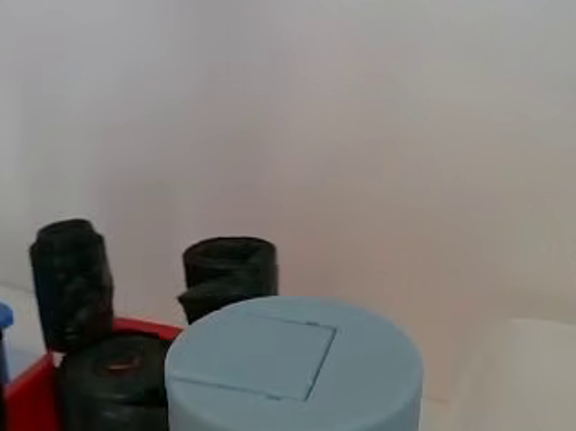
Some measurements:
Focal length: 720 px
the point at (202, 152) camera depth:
52.2 cm.
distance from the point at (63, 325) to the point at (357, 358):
28.4 cm.
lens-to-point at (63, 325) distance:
38.1 cm.
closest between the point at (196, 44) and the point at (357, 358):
The point at (357, 358).
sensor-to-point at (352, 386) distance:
12.5 cm.
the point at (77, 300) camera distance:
37.5 cm.
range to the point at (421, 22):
43.2 cm.
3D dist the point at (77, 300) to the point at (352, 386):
27.9 cm.
